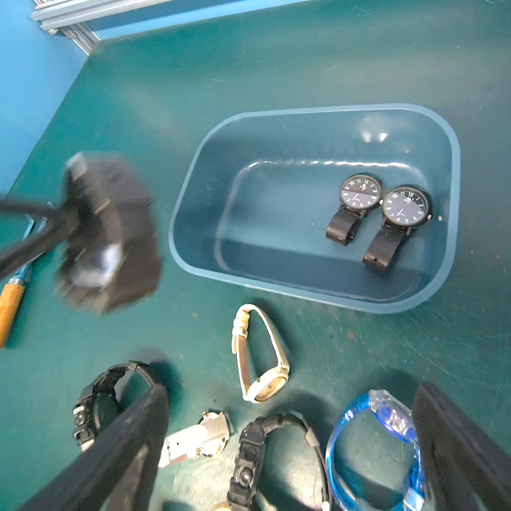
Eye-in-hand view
Measured from the fingertips, the cream-strapped watch at (260, 354) is 19 centimetres away.
The off-center distance of the storage box at (455, 176) from the gripper centerline is 12 centimetres right.
The approach depth from the fingertips to the storage box at (455, 176) is about 15 centimetres.
